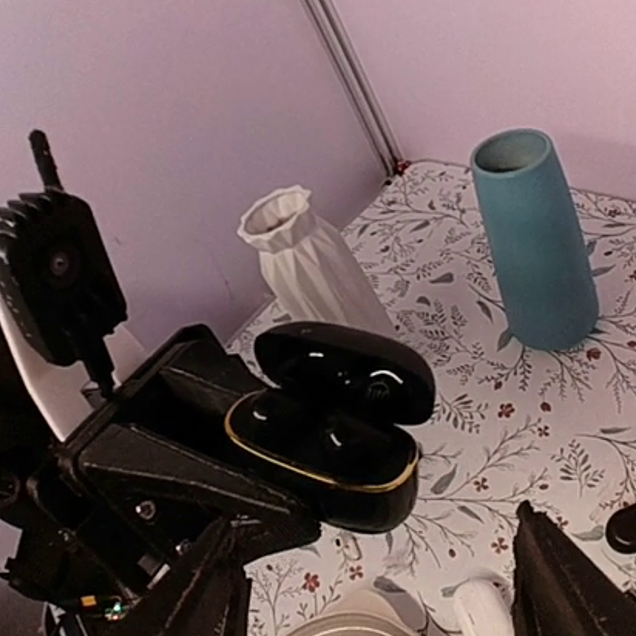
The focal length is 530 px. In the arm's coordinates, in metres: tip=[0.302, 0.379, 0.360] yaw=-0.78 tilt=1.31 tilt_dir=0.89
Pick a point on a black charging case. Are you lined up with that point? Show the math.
Black charging case: pixel (334, 443)
Where the gripper would land if it went straight down: below the image
Offset right in the image ~ -0.011 m
Offset up in the image ~ 0.027 m
Image right, in the arm's axes = (cos(yaw), sin(yaw)) = (cos(-0.78), sin(-0.78)) = (0.711, -0.703)
Image up, in the arm's axes = (-sin(yaw), cos(yaw)) = (0.703, 0.711)
Move = offset right * image right + offset up * image up = -0.011 * (0.711, -0.703) + 0.027 * (0.703, 0.711) = (0.011, 0.027) m
Target = tip + move = (0.302, 0.379) + (0.011, 0.027) = (0.313, 0.406) m
Length of the move = sqrt(0.011**2 + 0.027**2) = 0.029 m
Lined up (within 0.02 m)? 0.029 >= 0.02, so no
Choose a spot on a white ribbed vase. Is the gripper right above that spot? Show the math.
White ribbed vase: pixel (307, 261)
Where the gripper would land if it went straight down: below the image
Offset right in the image ~ -0.114 m
Offset up in the image ~ 0.300 m
Image right, in the arm's axes = (cos(yaw), sin(yaw)) = (cos(-0.78), sin(-0.78)) = (0.711, -0.703)
Image up, in the arm's axes = (-sin(yaw), cos(yaw)) = (0.703, 0.711)
Move = offset right * image right + offset up * image up = -0.114 * (0.711, -0.703) + 0.300 * (0.703, 0.711) = (0.130, 0.293) m
Target = tip + move = (0.302, 0.379) + (0.130, 0.293) = (0.432, 0.672) m
Length of the move = sqrt(0.130**2 + 0.293**2) = 0.321 m
Lined up (within 0.02 m)? 0.321 >= 0.02, so no
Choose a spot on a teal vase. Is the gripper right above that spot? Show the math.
Teal vase: pixel (536, 238)
Where the gripper would land if it went straight down: below the image
Offset right in the image ~ 0.070 m
Offset up in the image ~ 0.300 m
Image right, in the arm's axes = (cos(yaw), sin(yaw)) = (cos(-0.78), sin(-0.78)) = (0.711, -0.703)
Image up, in the arm's axes = (-sin(yaw), cos(yaw)) = (0.703, 0.711)
Move = offset right * image right + offset up * image up = 0.070 * (0.711, -0.703) + 0.300 * (0.703, 0.711) = (0.261, 0.164) m
Target = tip + move = (0.302, 0.379) + (0.261, 0.164) = (0.563, 0.543) m
Length of the move = sqrt(0.261**2 + 0.164**2) = 0.308 m
Lined up (within 0.02 m)? 0.308 >= 0.02, so no
